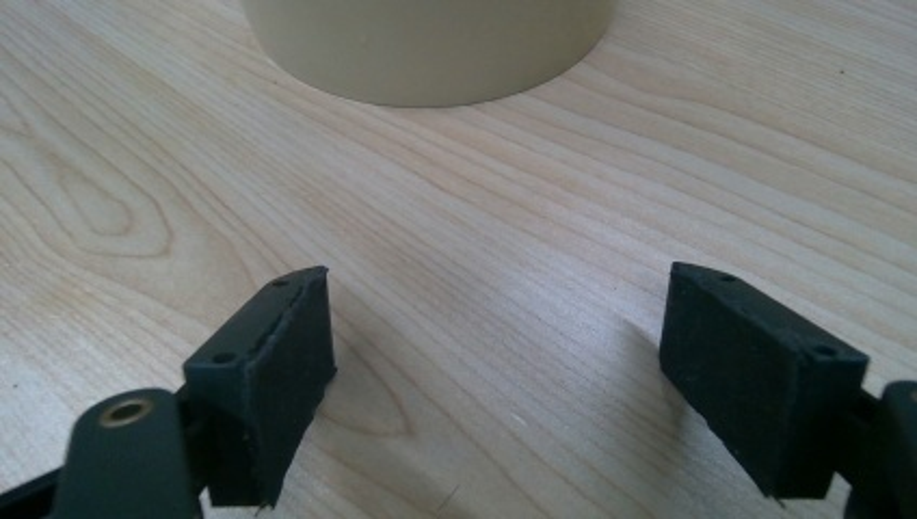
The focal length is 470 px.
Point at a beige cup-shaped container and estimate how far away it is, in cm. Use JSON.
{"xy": [399, 52], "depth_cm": 12.4}
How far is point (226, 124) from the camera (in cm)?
13.8
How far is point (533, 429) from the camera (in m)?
0.096
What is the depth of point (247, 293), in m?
0.111
